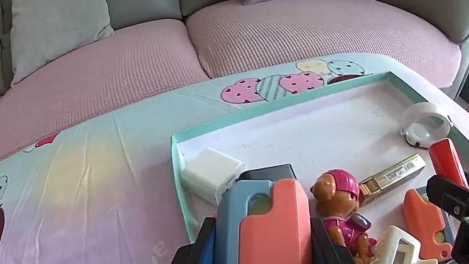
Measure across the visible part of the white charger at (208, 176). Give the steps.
Physical size ≈ 4.4 cm
Endpoints: (196, 195), (223, 153)
Size in the image = √((223 - 196)² + (195 - 153)²) = 50 px
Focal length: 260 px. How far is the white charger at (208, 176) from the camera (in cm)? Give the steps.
Depth = focal length · physical size / size in the image = 260 · 4.4 / 50 = 22.9 cm
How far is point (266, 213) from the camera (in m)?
0.107
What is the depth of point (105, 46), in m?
0.547
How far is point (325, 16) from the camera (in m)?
0.562
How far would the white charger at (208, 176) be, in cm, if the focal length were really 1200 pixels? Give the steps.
Depth = focal length · physical size / size in the image = 1200 · 4.4 / 50 = 105.6 cm
